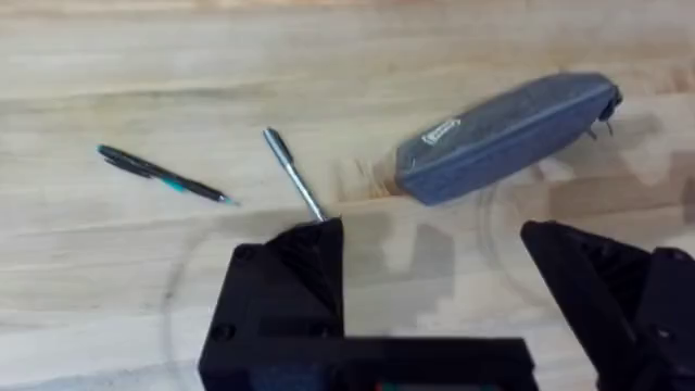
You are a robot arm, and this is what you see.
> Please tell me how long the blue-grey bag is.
Looks like 219 millimetres.
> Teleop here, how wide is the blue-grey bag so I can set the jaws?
That'd be about 78 millimetres.
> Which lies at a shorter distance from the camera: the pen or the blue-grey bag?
That would be the blue-grey bag.
